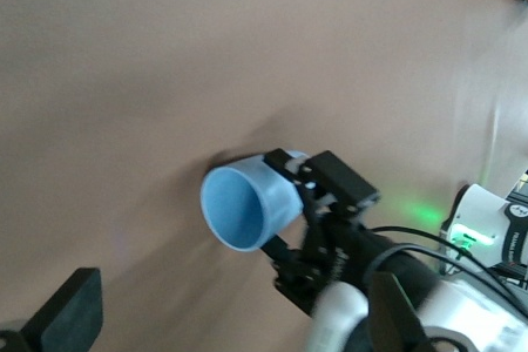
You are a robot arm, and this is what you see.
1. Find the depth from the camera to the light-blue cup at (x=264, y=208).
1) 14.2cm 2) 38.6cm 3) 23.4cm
2
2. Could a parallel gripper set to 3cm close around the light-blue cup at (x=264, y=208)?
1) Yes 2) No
2
